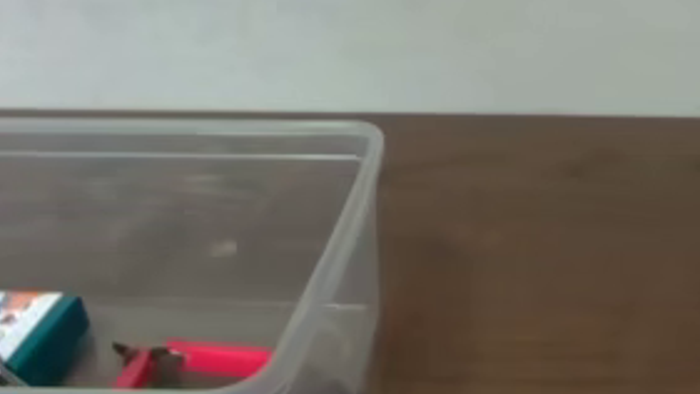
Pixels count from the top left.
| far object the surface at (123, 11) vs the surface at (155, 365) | The surface at (123, 11) |
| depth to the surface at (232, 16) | 62.6 centimetres |
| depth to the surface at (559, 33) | 57.1 centimetres |
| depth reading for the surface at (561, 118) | 59.8 centimetres |
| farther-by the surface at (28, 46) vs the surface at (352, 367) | 33.0 centimetres |
